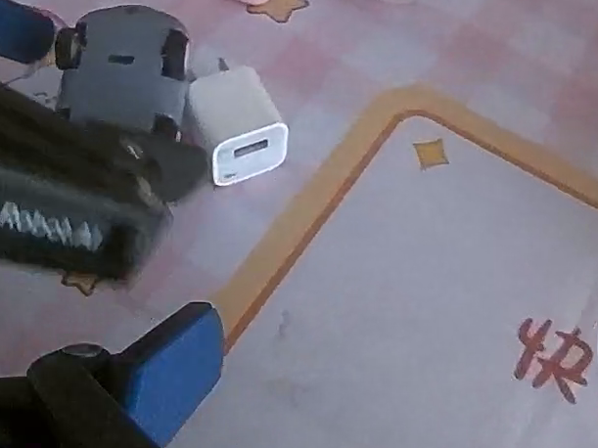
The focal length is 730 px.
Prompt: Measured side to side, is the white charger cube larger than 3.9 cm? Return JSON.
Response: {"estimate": false}

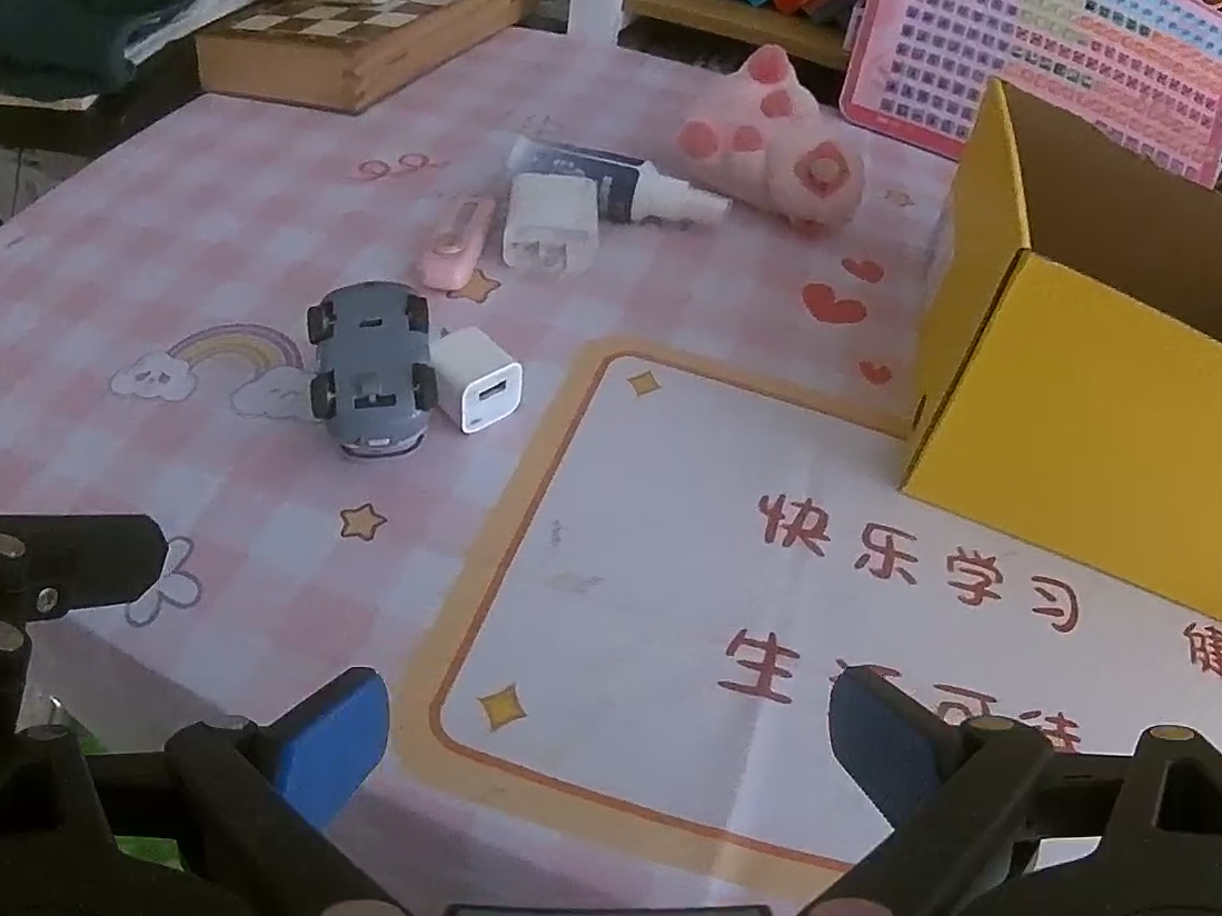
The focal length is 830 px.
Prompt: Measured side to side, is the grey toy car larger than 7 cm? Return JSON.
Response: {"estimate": false}

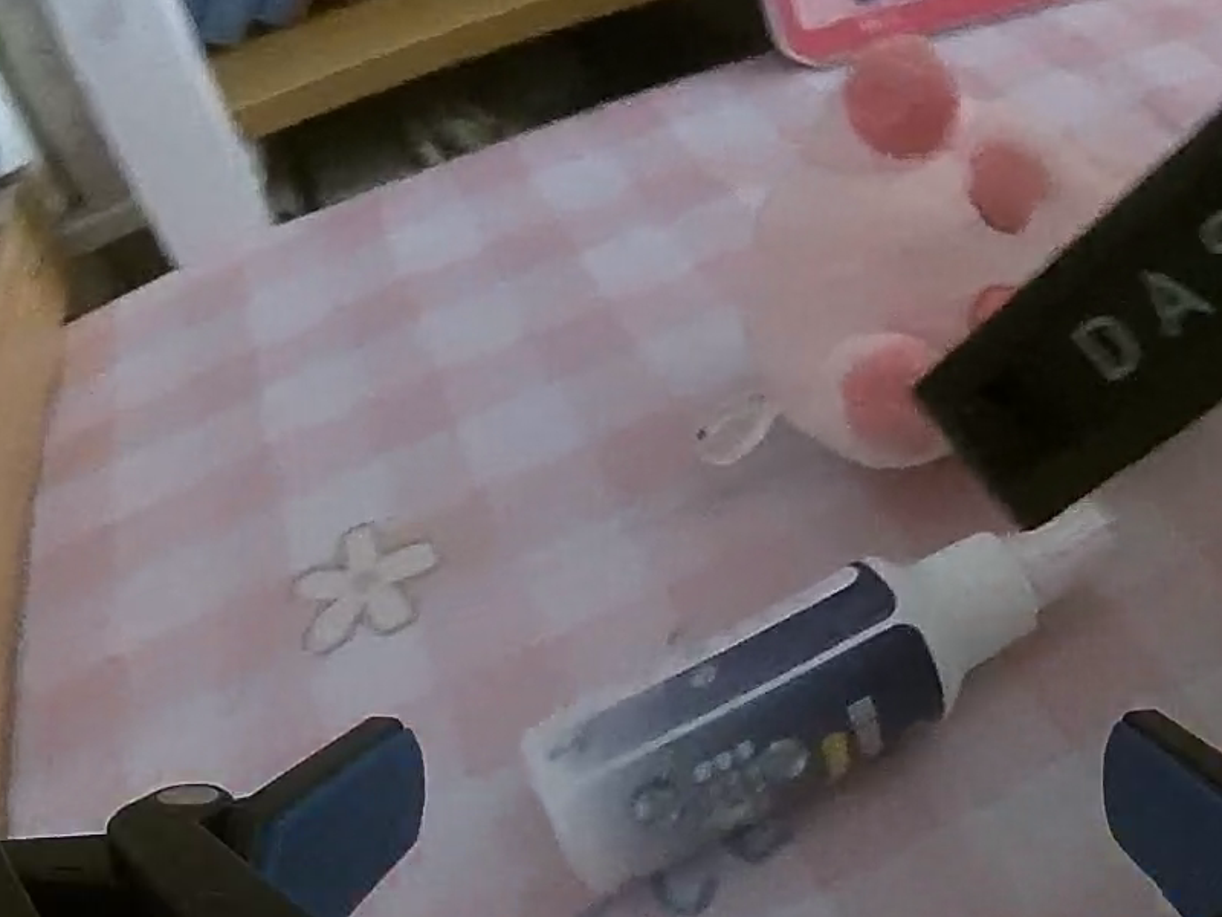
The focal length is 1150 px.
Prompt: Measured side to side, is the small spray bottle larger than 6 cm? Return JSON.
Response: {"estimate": false}

